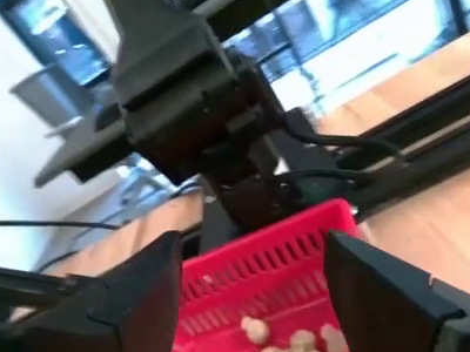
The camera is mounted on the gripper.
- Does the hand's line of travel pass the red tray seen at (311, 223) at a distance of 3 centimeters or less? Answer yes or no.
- No
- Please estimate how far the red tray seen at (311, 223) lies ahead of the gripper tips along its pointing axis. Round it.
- 9 centimeters
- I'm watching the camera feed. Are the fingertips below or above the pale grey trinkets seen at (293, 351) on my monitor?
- Above
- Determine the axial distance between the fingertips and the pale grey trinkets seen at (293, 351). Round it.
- 6 centimeters
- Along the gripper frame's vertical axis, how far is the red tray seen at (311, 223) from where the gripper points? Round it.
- Down by 4 centimeters
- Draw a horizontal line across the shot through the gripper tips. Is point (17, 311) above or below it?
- Below
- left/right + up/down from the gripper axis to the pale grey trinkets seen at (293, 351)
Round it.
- Right by 3 centimeters; down by 10 centimeters
